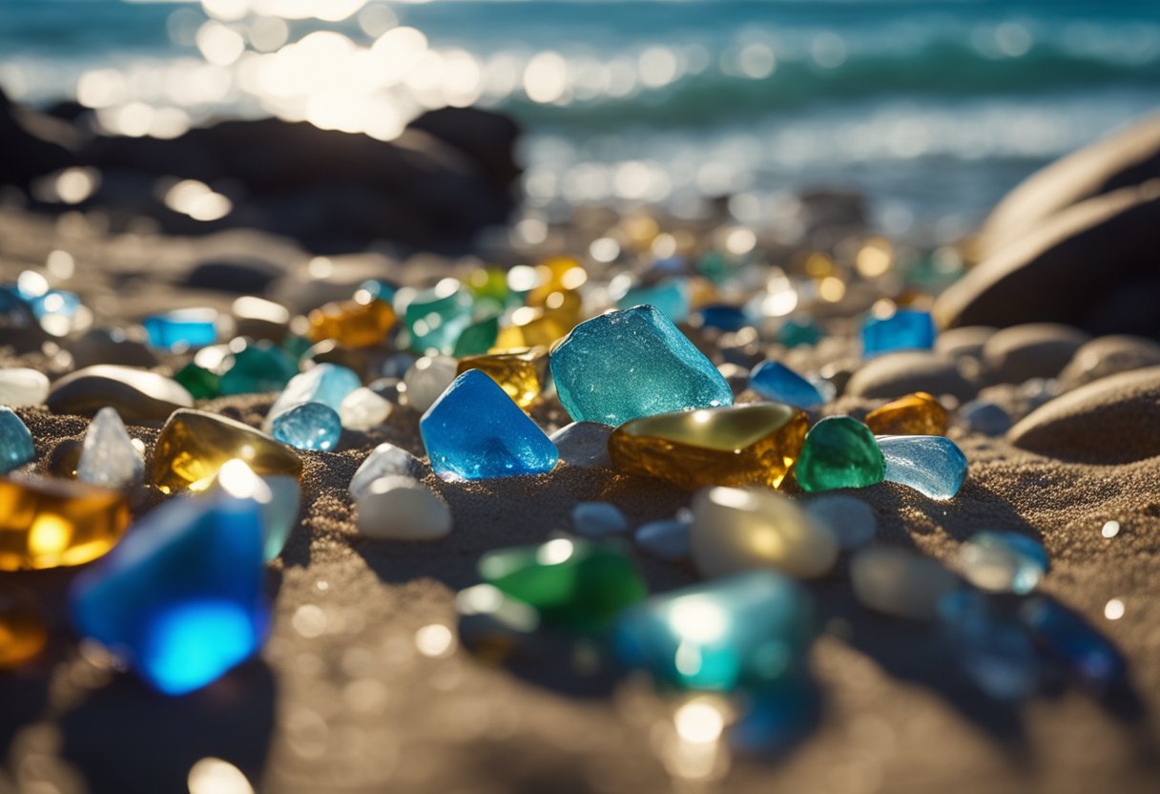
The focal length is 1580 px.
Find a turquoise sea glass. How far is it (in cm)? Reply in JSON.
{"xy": [632, 369], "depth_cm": 27.0}
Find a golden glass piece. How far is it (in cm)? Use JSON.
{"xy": [713, 445], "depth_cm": 24.2}
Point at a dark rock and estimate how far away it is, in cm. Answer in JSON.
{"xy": [118, 392], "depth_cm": 28.7}
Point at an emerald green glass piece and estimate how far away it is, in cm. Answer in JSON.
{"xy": [567, 580], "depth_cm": 20.0}
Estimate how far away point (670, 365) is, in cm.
26.9
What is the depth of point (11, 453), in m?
0.250
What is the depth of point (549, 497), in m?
0.251
